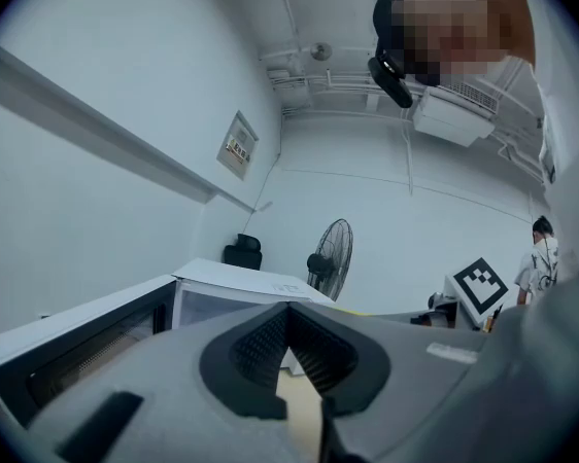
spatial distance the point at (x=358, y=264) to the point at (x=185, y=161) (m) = 1.74
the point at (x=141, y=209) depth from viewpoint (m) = 0.76
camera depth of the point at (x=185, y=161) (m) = 0.86
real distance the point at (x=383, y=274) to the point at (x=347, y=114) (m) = 2.08
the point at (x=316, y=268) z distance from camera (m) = 1.24
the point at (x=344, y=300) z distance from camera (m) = 1.49
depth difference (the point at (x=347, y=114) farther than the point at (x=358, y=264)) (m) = 0.25
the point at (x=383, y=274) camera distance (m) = 1.45
